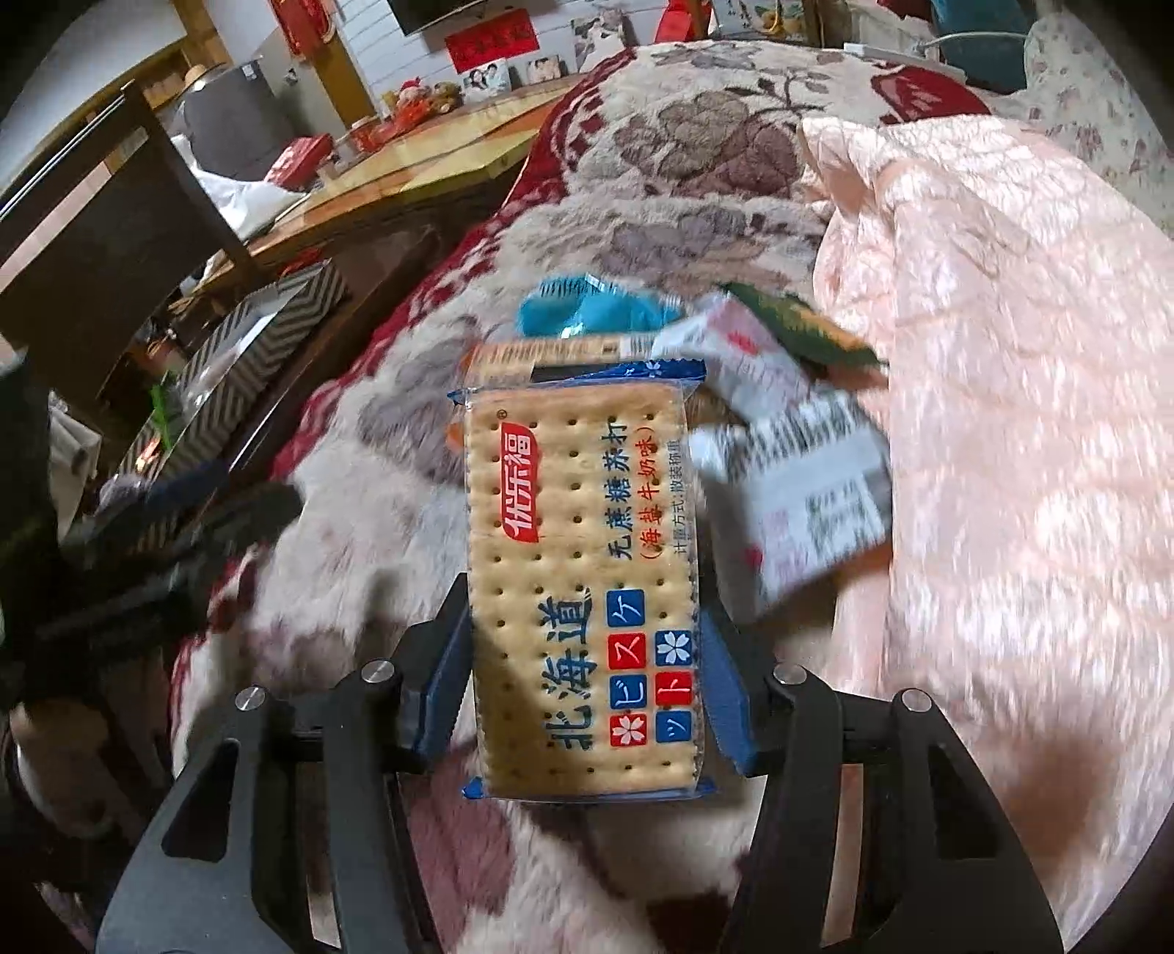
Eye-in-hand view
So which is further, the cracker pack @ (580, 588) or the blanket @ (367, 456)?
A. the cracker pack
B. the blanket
B

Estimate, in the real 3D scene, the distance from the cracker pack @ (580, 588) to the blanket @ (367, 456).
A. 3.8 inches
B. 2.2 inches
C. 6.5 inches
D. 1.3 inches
C

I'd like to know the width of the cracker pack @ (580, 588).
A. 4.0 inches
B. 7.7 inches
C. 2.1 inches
C

